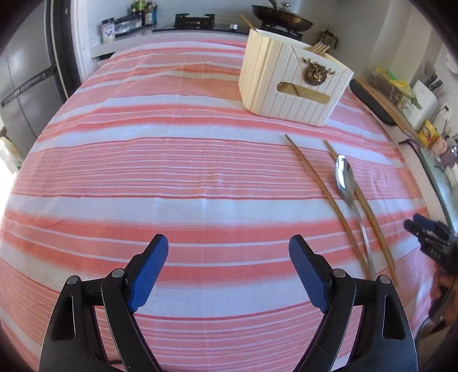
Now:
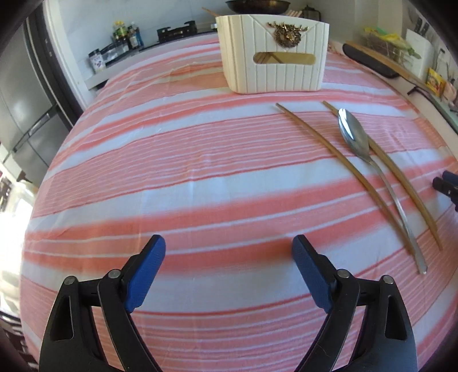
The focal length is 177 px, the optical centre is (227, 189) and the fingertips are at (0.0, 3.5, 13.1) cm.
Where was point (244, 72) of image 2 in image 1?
[263, 95]
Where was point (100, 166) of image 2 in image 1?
[102, 155]
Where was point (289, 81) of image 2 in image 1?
[300, 114]
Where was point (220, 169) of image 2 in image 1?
[232, 192]
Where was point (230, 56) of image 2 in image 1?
[255, 77]
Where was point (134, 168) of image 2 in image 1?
[143, 169]
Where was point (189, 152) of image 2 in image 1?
[203, 167]
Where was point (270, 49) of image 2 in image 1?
[294, 82]
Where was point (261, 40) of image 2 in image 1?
[290, 72]
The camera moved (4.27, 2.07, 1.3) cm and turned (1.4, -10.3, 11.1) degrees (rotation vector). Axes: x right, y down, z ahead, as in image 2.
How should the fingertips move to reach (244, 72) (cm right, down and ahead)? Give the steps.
Match in image 1: (263, 95)
Lens distortion: large, but it has little effect on this depth
Corrected for the turn = (263, 95) rotated by (-1.4, 10.3, -11.1) degrees = (277, 88)
Shift in x = 277 − 244 = 33 px
Pixels from centre = 277 − 227 = 50 px
Depth = (focal length × move right − pixels from centre × move ahead) ÷ shift = (177 × 4.27 − 50 × 1.3) ÷ 33 = (755.79 − 65) ÷ 33 = 690.79 ÷ 33 = 20.9 cm
Right of the camera ≈ 2.3 cm
Down from the camera ≈ -16.5 cm
Offset = (right, down, depth) − fingertips = (2.3, -16.5, 20.9) − (0.0, 3.5, 13.1) = (2.3, -20.0, 7.8) cm
Between the fingers? no
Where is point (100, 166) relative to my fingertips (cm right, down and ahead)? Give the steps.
Match in image 1: (102, 155)
Lens distortion: too large to triangulate
Depth ≈ 18.6 cm
Right of the camera ≈ -16.6 cm
Down from the camera ≈ -3.0 cm
Offset = (right, down, depth) − fingertips = (-16.6, -3.0, 18.6) − (0.0, 3.5, 13.1) = (-16.6, -6.5, 5.5) cm
Between the fingers? no
